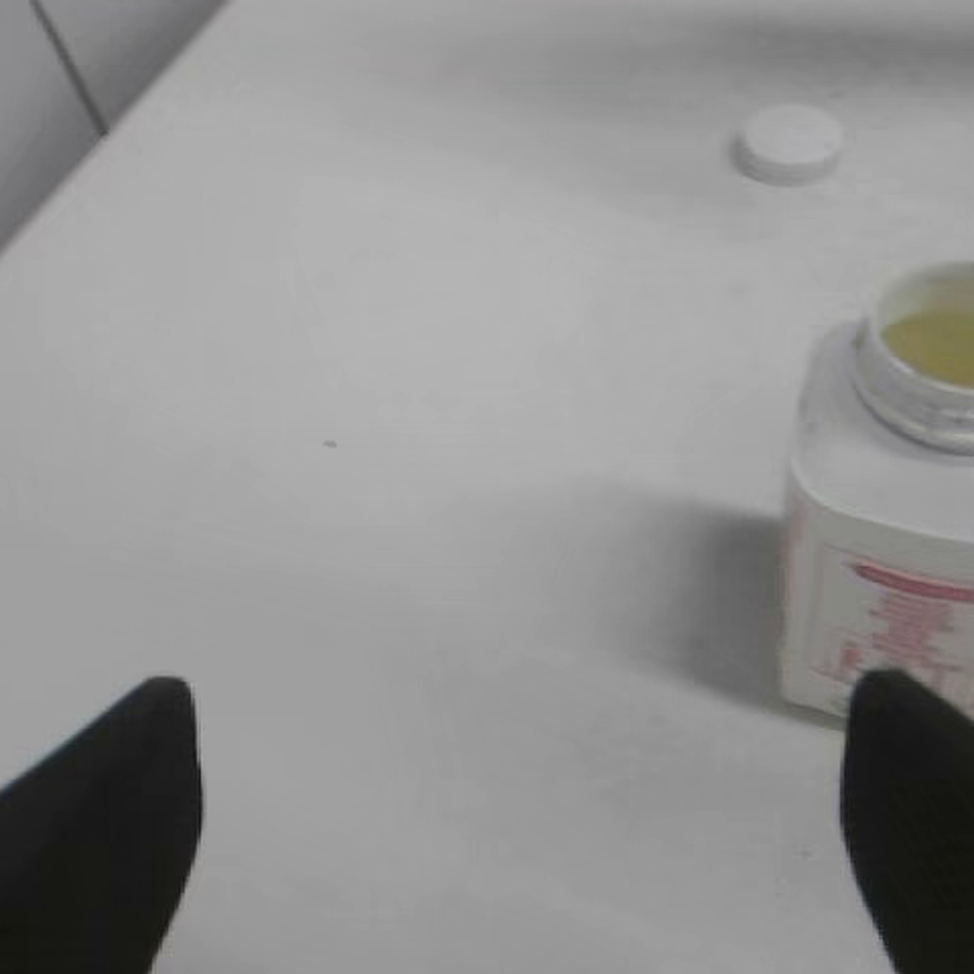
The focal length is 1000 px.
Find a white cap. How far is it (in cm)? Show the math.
Pixel: (790, 143)
Edges: (737, 144), (843, 144)
Size in the image = 843 − 737 = 106 px
Physical size ≈ 4.2 cm
Depth = focal length × physical size ÷ size in the image = 1000 × 4.2 ÷ 106 = 39.6 cm
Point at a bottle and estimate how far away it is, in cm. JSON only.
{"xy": [938, 471], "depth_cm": 19.5}
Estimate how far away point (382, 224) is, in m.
0.422
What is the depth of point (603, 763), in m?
0.270
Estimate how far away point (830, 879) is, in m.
0.246
